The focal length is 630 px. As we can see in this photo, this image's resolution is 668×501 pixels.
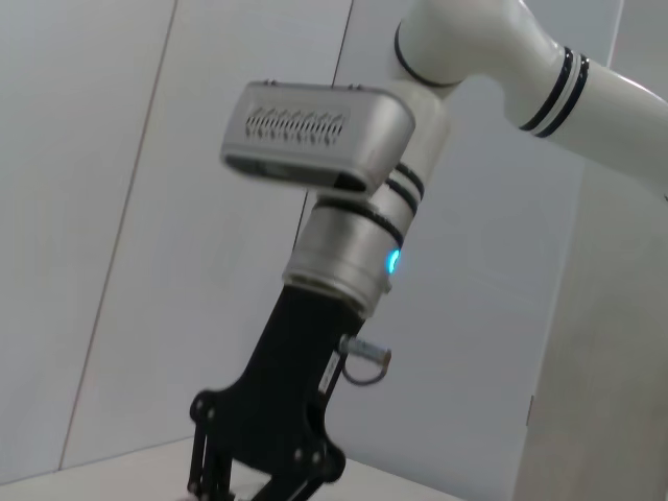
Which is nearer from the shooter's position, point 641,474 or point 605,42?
point 605,42

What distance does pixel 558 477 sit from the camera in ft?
4.93

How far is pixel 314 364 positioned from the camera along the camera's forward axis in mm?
325

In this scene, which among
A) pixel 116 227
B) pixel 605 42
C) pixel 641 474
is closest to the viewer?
pixel 116 227

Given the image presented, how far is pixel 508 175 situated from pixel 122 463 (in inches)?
23.99

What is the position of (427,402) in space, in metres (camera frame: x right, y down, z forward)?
(0.143, 0.212, 0.907)

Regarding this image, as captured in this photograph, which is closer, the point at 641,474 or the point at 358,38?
the point at 358,38

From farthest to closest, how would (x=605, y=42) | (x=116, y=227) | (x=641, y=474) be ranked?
(x=641, y=474) → (x=605, y=42) → (x=116, y=227)

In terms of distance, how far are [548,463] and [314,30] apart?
3.788 ft

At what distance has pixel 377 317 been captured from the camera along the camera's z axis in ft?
3.06

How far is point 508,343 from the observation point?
879mm

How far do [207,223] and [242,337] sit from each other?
0.706 ft

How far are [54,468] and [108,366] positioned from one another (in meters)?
0.11

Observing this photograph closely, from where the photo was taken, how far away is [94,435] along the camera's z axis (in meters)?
0.66

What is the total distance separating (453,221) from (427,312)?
0.444 ft

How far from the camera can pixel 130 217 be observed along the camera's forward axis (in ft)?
2.07

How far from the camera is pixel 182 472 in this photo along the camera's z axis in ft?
2.32

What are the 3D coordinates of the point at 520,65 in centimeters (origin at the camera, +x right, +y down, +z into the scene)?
(12.3, -12.0, 40.7)

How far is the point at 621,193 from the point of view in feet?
4.94

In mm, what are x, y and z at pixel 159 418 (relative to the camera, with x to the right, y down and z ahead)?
(-200, 196, 762)

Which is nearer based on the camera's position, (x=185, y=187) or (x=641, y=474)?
(x=185, y=187)

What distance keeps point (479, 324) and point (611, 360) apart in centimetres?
76.6

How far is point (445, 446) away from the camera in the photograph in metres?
0.90
